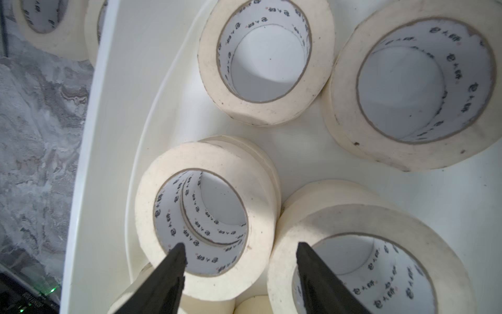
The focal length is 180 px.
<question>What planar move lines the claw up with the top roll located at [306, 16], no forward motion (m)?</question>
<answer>right by 0.05 m, up by 0.12 m</answer>
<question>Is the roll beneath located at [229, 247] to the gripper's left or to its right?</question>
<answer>left</answer>
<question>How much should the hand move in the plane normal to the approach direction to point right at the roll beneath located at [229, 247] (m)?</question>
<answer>left by 0.01 m, down by 0.06 m</answer>
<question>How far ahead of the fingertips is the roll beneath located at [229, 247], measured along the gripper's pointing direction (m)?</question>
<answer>0.05 m</answer>
